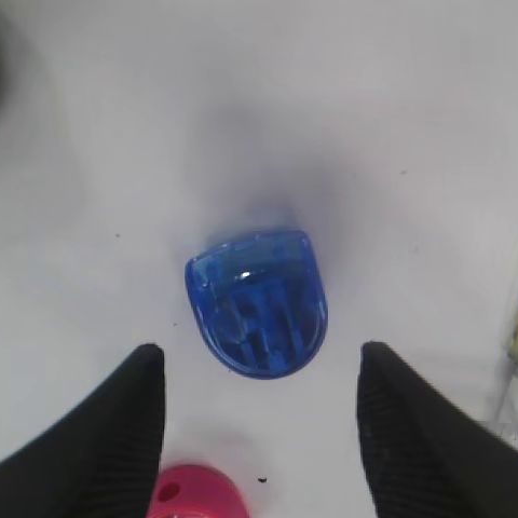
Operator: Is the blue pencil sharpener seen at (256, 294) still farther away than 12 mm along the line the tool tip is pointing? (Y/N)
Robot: Y.
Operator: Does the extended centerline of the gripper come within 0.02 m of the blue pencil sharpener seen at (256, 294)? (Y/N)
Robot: Y.
